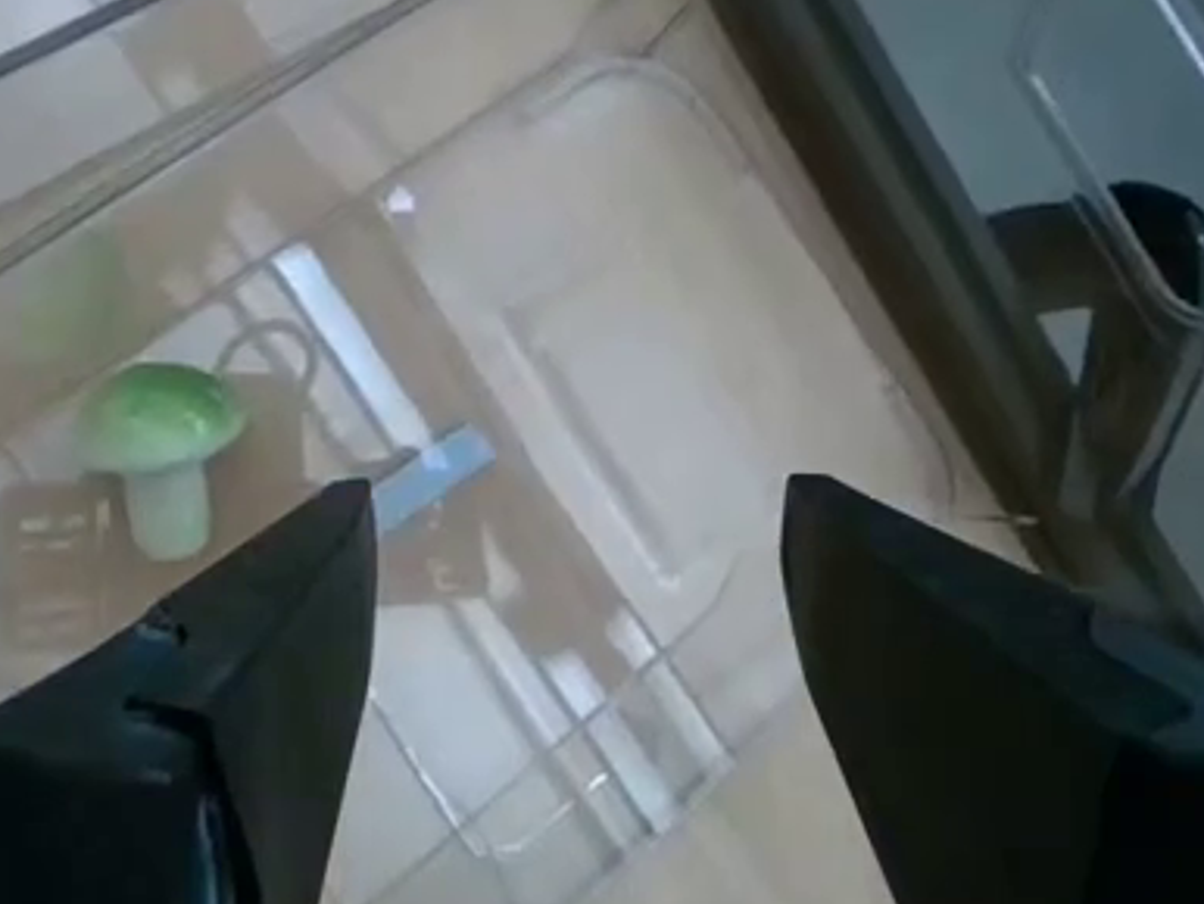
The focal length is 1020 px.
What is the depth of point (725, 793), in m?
0.224
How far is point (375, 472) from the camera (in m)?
0.210
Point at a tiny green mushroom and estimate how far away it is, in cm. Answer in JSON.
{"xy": [163, 419], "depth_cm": 17.5}
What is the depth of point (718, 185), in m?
0.236
